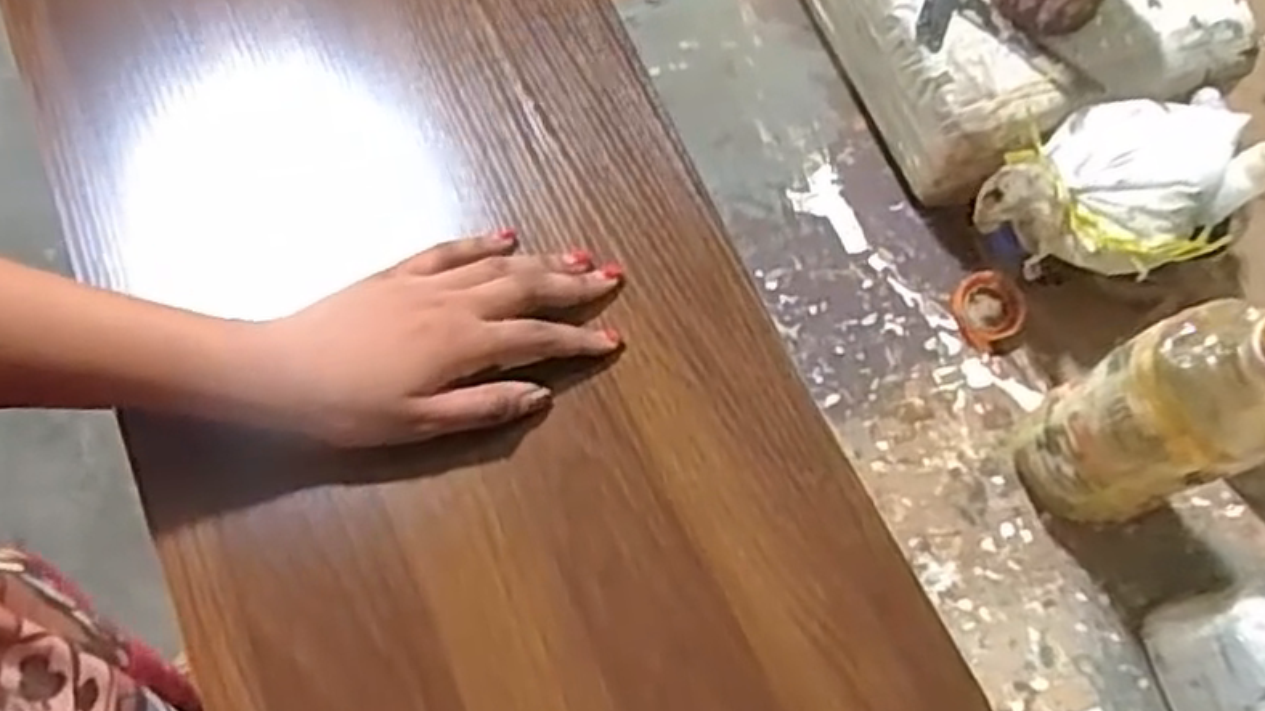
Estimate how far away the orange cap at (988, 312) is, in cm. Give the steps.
Edges: (989, 269), (989, 354)
Real span: about 5.0 cm
Apparent span = 354 - 269 = 85 px
Focal length: about 1040 px
Distance = focal length * real span / apparent span = 1040 * 5.0 / 85 = 61.2 cm
